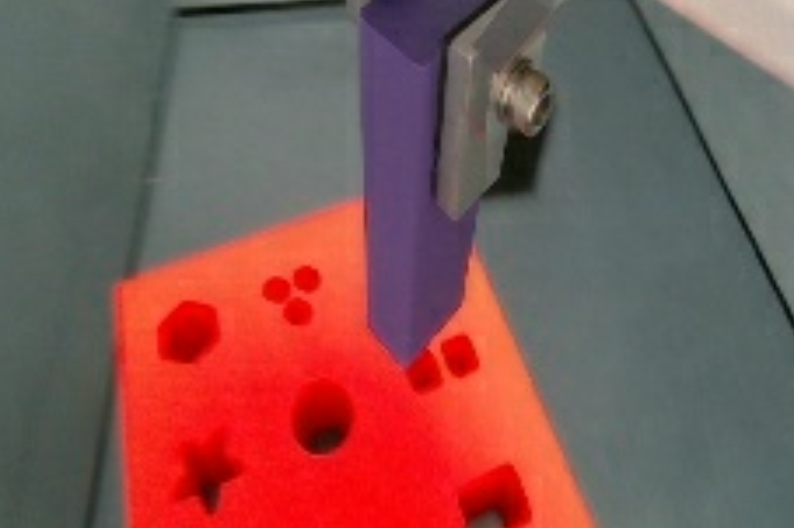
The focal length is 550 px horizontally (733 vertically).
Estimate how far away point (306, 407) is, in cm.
33.0
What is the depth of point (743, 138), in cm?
47.0
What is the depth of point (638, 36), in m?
0.575
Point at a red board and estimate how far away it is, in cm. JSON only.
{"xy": [313, 515], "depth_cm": 28.6}
